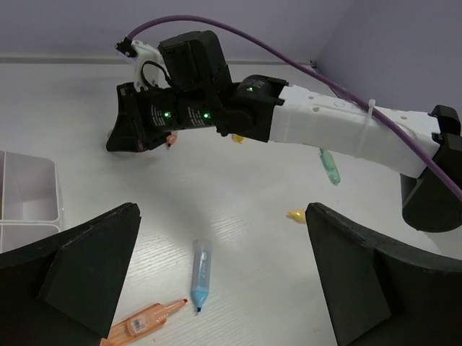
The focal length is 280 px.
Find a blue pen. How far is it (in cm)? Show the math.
Position in the image: (203, 246)
Opposite edges: (199, 311), (203, 240)
Size in pixels = √((203 - 199)² + (311 - 240)²) = 71 px
Physical size ≈ 10.1 cm
Distance = focal length × physical size / size in pixels = 280 × 10.1 / 71 = 39.8 cm
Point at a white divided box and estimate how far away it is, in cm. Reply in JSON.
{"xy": [31, 207], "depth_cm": 37.9}
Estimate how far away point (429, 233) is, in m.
0.343
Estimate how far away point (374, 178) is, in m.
0.697
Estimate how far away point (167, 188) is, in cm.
47.1
